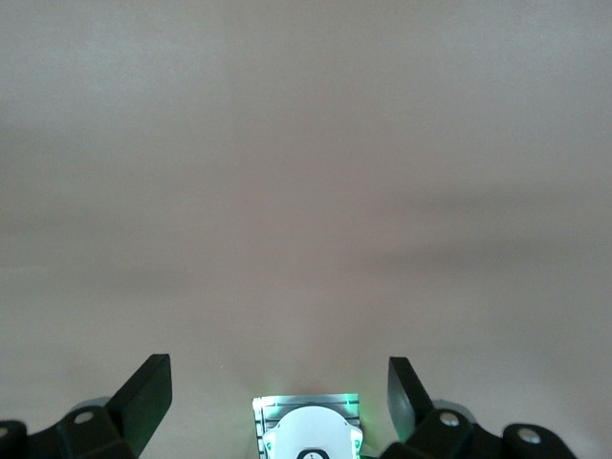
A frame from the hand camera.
Is the point at (574,304) more in the foreground than the point at (487,56)? Reply YES or NO.

NO

So how far away from us is the point at (68,36) in this picture? [inches]

around 18.9 inches

i need the depth for the point at (464,43)
[inches]

around 19.2 inches

Report the point-to-point distance between the point at (574,304) and the point at (185,338). [inches]

around 25.7 inches

depth of the point at (547,173)
[inches]

around 21.4 inches

